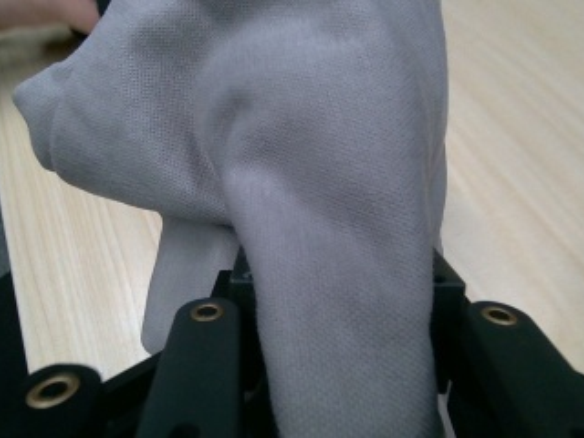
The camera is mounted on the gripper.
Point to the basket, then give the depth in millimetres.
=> I can't see the basket here.
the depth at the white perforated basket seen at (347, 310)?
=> This photo doesn't show any white perforated basket.
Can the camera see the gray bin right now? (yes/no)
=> no
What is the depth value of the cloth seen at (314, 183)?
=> 70 mm
